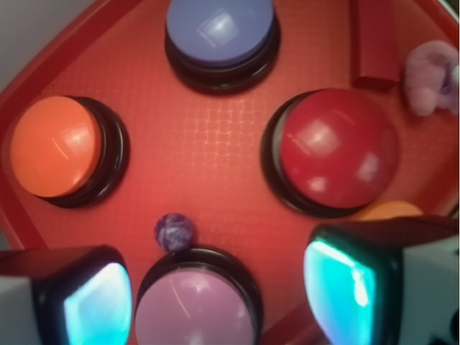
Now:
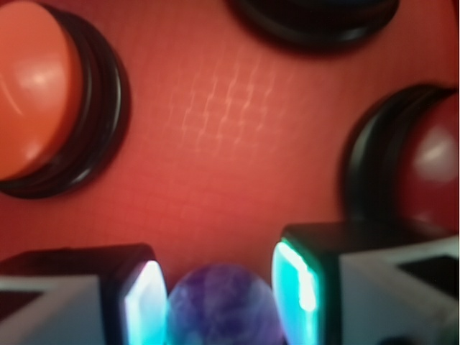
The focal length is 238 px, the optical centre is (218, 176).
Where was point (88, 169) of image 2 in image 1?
[108, 185]
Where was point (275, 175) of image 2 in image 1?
[222, 172]
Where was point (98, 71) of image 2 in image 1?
[107, 128]
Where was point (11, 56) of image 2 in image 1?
[58, 127]
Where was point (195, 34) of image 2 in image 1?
[162, 95]
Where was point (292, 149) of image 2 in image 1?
[229, 154]
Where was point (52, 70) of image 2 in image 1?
[82, 132]
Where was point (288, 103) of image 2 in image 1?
[223, 127]
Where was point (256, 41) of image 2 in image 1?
[198, 92]
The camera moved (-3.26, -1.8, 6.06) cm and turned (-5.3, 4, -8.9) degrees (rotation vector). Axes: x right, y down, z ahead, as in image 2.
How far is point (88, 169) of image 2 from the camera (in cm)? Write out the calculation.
Same point in image 1: (108, 185)
Lens distortion: small
With the camera's turn undone = (108, 185) rotated by (5.3, -4, 8.9) degrees = (88, 144)
Disparity in y = 144 - 169 = -25 px
Pixels from centre = 144 - 176 = -32 px
Depth = (focal length * move down - pixels from centre * move ahead) / disparity = (238 * (-1.8) - (-32) * 6.06) / (-25) = (-428.4 - (-193.92)) / (-25) = -234.48 / (-25) = 9.4 cm
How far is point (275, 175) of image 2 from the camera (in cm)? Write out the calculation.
Same point in image 1: (222, 172)
Lens distortion: small
With the camera's turn undone = (222, 172) rotated by (5.3, -4, 8.9) degrees = (208, 149)
Disparity in x = 208 - 275 = -67 px
Pixels from centre = 208 - 218 = -10 px
Depth = (focal length * move right - pixels from centre * move ahead) / disparity = (238 * (-3.26) - (-10) * 6.06) / (-67) = (-775.88 - (-60.6)) / (-67) = -715.28 / (-67) = 10.7 cm
